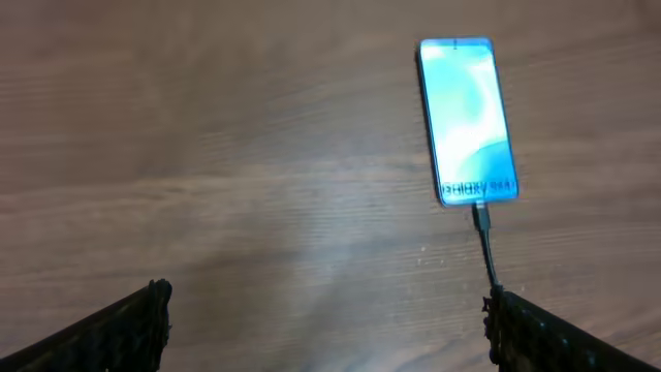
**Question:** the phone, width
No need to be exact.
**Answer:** 7cm

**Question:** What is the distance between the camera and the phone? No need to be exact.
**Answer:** 30cm

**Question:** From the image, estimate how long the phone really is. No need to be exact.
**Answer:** 16cm

